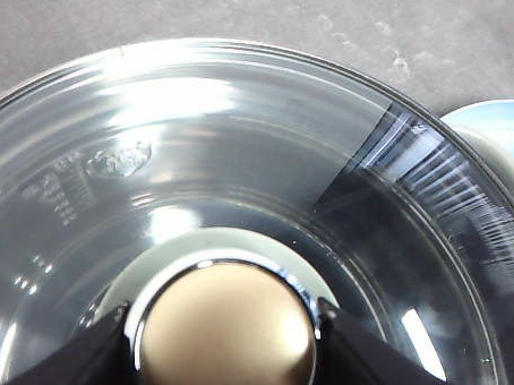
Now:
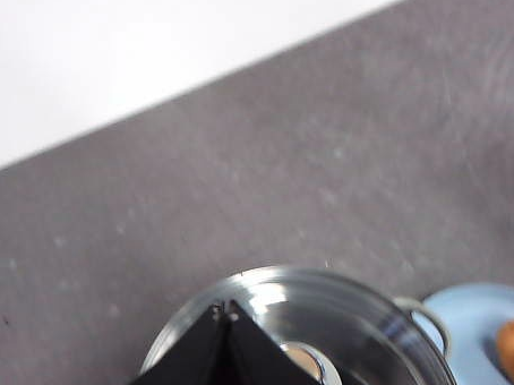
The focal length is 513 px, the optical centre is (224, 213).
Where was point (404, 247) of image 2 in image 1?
[399, 32]
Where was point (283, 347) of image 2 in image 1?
[205, 263]
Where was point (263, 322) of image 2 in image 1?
[160, 159]
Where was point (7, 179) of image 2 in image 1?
out of view
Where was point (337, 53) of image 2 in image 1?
out of view
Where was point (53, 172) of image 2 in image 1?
out of view
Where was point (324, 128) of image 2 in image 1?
out of view
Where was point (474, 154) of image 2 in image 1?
out of view
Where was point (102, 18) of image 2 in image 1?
out of view
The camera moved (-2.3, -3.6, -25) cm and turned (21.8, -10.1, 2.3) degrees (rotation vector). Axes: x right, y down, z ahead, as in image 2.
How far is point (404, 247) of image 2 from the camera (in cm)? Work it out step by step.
Match in image 1: (399, 32)
Lens distortion: small
With the camera's turn undone = (399, 32) rotated by (-21.8, 10.1, -2.3) degrees = (490, 220)
Disparity in x = 490 - 404 = 86 px
Pixels from centre = 490 - 224 = 266 px
Depth = (focal length · move right - pixels from centre · move ahead) / disparity = (513 · (-2.3) - 266 · (-25)) / 86 = (-1179.9 - (-6650)) / 86 = 5470.1 / 86 = 63.6 cm
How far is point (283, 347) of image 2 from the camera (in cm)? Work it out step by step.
Match in image 1: (205, 263)
Lens distortion: small
With the camera's turn undone = (205, 263) rotated by (-21.8, 10.1, -2.3) degrees = (307, 480)
Disparity in y = 480 - 347 = 133 px
Pixels from centre = 480 - 213 = 267 px
Depth = (focal length · move down - pixels from centre · move ahead) / disparity = (513 · (-3.6) - 267 · (-25)) / 133 = (-1846.8 - (-6675)) / 133 = 4828.2 / 133 = 36.3 cm
